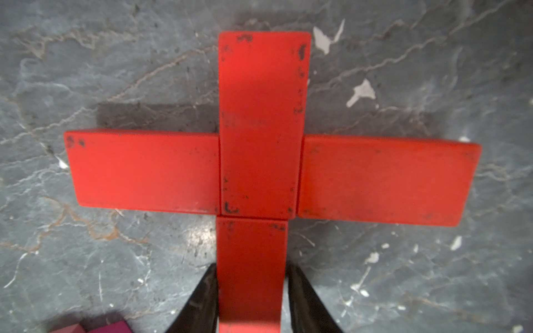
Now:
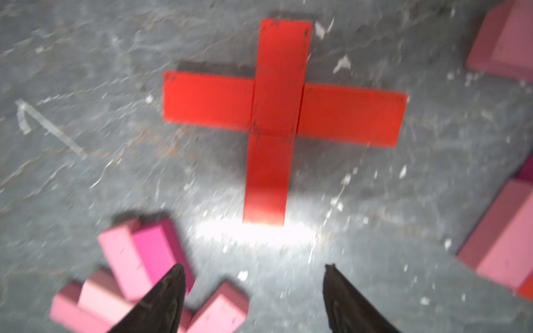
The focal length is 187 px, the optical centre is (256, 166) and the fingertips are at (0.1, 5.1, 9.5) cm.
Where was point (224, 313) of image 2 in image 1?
out of view
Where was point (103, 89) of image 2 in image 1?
out of view
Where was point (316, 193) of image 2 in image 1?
[330, 276]
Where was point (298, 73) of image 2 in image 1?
[292, 121]
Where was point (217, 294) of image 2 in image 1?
out of view
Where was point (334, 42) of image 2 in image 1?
[347, 58]
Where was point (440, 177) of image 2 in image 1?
[511, 247]
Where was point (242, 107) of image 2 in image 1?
[203, 180]
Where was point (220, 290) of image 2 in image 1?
out of view
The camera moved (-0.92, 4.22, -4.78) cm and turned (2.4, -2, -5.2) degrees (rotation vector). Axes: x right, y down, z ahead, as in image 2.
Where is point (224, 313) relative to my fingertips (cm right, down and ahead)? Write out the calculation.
Same point in image 1: out of view, so can't triangulate
Estimated depth ≈ 15.3 cm
Right of the camera ≈ -2.6 cm
Down from the camera ≈ 11.2 cm
From the fingertips = (right, down, depth) - fingertips = (-2.6, 11.2, 15.3) - (0.1, 5.1, 9.5) = (-2.7, 6.1, 5.8) cm
If I closed now, would that point be between the fingertips? no
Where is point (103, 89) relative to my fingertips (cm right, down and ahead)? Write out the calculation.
Same point in image 1: out of view, so can't triangulate
Estimated depth ≈ 14.4 cm
Right of the camera ≈ -11.9 cm
Down from the camera ≈ -5.6 cm
From the fingertips = (right, down, depth) - fingertips = (-11.9, -5.6, 14.4) - (0.1, 5.1, 9.5) = (-12.0, -10.7, 4.9) cm
If I closed now, would that point be between the fingertips? no
